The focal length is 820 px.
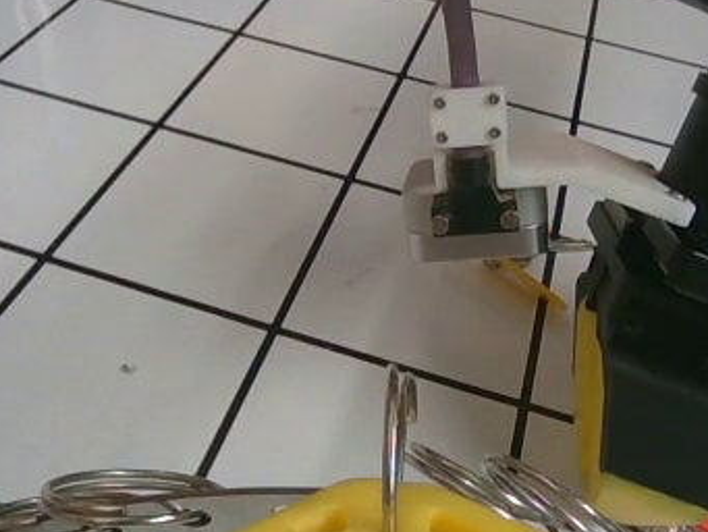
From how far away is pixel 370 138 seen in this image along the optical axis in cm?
41.7

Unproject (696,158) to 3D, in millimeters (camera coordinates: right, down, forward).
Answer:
(89, -28, 209)

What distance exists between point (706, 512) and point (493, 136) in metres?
0.123

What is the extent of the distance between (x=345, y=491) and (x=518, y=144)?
6.06 inches

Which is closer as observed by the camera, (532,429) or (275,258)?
(532,429)

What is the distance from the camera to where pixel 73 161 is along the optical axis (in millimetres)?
381

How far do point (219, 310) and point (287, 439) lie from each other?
6.5 cm

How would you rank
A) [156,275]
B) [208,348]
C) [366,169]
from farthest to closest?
[366,169] > [156,275] > [208,348]

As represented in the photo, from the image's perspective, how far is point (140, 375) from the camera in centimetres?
30.2

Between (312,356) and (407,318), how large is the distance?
44 mm

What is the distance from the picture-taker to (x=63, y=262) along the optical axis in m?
0.337

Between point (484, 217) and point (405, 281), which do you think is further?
point (405, 281)

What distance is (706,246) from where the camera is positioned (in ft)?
0.658

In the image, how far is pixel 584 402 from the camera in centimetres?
26.8

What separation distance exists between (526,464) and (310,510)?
0.214 meters

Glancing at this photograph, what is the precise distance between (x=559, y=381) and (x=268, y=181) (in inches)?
6.31

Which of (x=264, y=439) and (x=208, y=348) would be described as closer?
(x=264, y=439)

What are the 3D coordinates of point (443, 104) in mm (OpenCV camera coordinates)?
(24, -43, 217)

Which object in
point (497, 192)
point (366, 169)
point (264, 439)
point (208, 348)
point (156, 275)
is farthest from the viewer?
point (366, 169)

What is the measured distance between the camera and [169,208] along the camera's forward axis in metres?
0.365

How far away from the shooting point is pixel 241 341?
0.318 metres

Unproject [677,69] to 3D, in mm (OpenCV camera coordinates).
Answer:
(203, -123, 501)

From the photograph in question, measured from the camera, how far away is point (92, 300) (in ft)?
1.064
